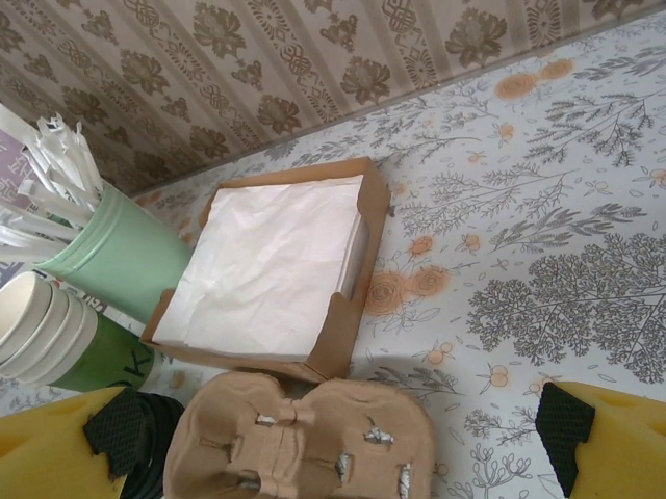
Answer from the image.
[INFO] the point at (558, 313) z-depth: 28 cm
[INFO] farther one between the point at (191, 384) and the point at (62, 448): The point at (191, 384)
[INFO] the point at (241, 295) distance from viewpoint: 39 cm
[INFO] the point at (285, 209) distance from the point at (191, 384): 20 cm
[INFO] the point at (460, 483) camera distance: 26 cm
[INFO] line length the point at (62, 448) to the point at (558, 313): 30 cm
